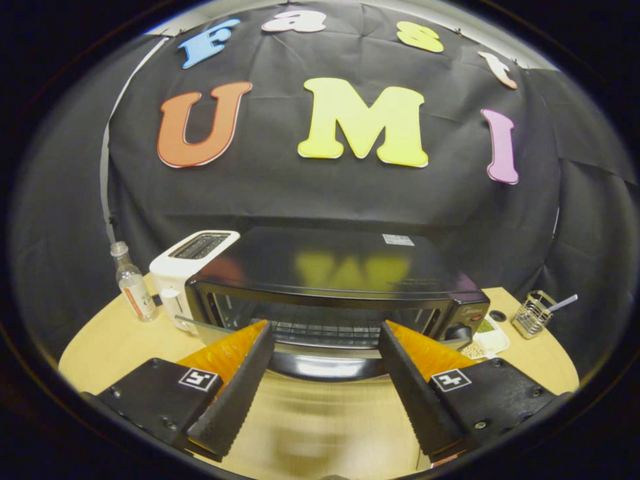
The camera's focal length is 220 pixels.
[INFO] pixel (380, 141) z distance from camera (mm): 513
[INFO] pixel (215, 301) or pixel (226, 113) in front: pixel (215, 301)
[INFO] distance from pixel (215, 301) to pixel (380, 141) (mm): 568
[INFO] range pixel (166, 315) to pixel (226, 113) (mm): 628
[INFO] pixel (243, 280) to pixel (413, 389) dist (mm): 192
